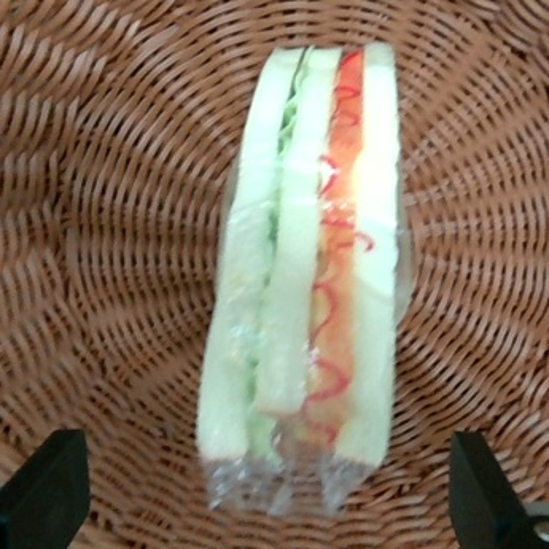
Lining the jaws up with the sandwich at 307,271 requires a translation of 0.4 inches right and 1.7 inches up.
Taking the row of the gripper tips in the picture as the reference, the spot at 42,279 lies above it.
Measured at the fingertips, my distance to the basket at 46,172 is 6.1 inches.
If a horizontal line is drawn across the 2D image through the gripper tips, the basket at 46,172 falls above it.
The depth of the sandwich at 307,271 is 6.6 inches.
